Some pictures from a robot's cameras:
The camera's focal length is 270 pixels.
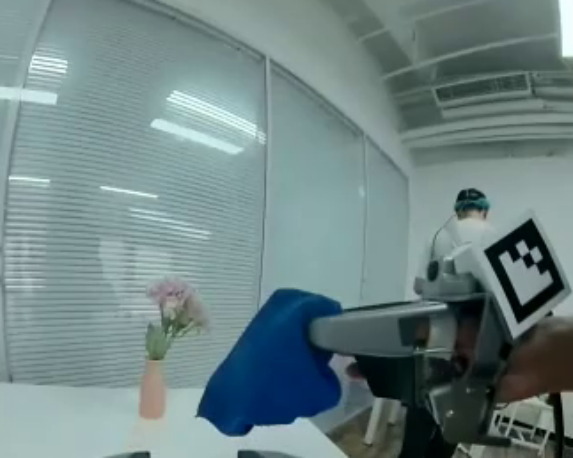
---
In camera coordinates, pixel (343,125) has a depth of 201 cm.
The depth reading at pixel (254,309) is 121 cm.
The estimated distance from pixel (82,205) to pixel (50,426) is 69 cm.
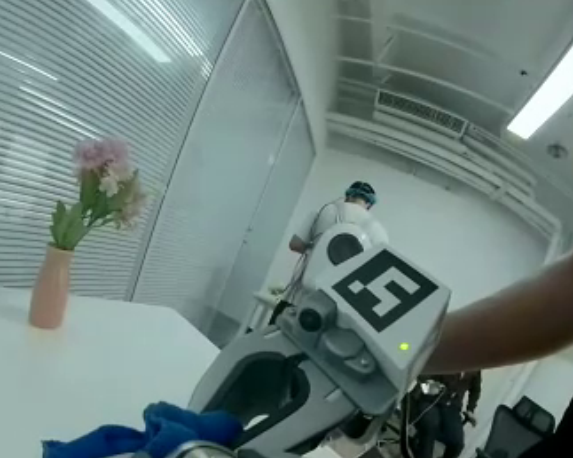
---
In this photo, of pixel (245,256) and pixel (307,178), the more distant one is pixel (307,178).
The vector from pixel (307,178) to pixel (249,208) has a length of 128 cm.
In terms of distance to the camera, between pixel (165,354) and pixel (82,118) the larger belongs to pixel (82,118).
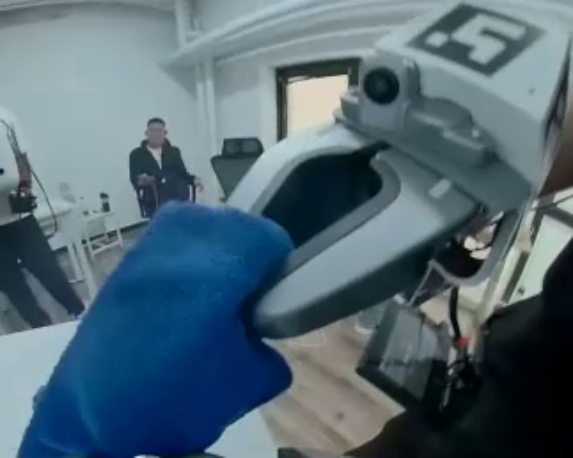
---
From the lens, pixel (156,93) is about 262 cm away.
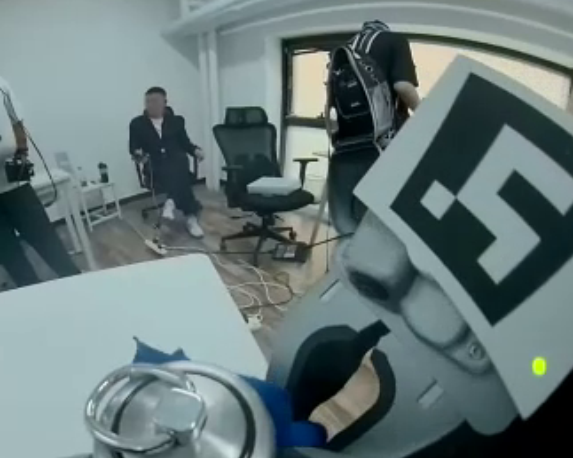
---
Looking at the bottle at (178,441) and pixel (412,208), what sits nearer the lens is the bottle at (178,441).
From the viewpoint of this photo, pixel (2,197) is 82 cm away.
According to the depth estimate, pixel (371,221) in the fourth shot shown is 10 cm from the camera.
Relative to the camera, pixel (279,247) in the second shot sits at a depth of 285 cm.
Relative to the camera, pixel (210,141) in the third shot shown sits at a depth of 304 cm.
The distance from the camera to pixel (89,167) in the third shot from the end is 30 cm.
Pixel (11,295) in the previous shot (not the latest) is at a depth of 88 cm.
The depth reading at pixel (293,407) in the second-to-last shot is 97 cm.
